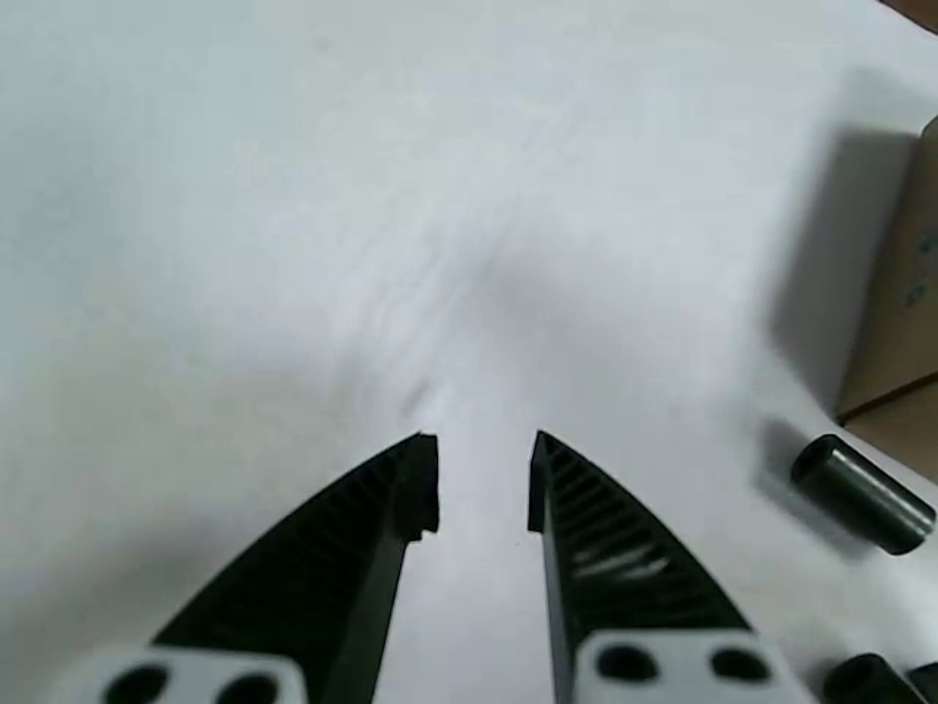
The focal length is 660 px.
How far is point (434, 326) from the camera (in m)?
0.193
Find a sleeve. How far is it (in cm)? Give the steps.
Position in the image: (863, 495)
Edge pixels: (842, 524), (881, 471)
Apparent span = √((881 − 842)² + (524 − 471)²) = 66 px
Actual span ≈ 1.9 cm
Distance = focal length × actual span ÷ apparent span = 660 × 1.9 ÷ 66 = 19.0 cm
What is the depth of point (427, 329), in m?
0.192
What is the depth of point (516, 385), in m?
0.190
